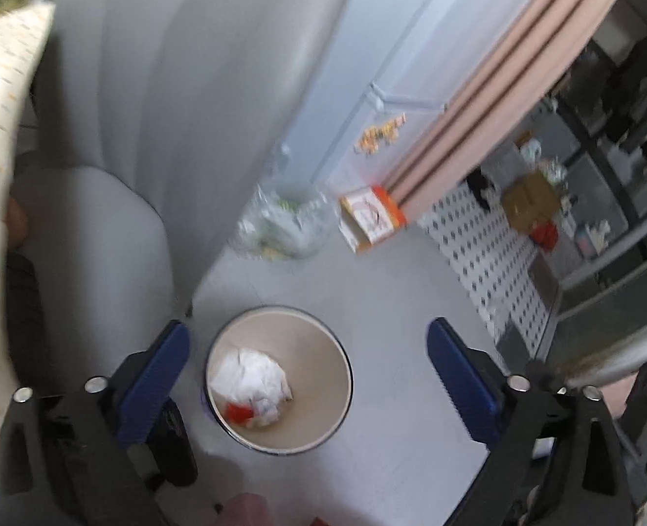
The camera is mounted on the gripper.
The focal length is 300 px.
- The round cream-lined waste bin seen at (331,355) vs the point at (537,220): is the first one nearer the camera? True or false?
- true
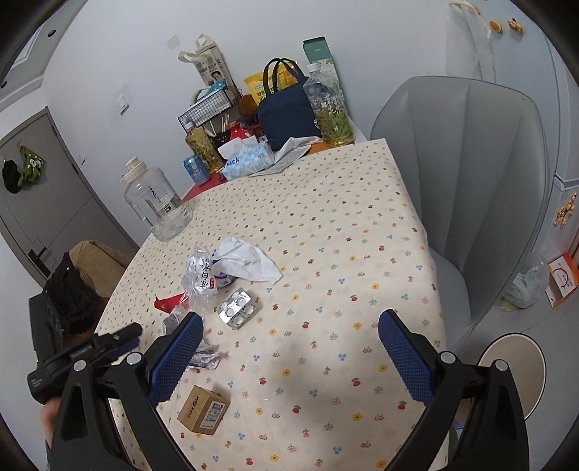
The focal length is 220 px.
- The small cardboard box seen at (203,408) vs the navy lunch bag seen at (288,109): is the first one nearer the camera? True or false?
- true
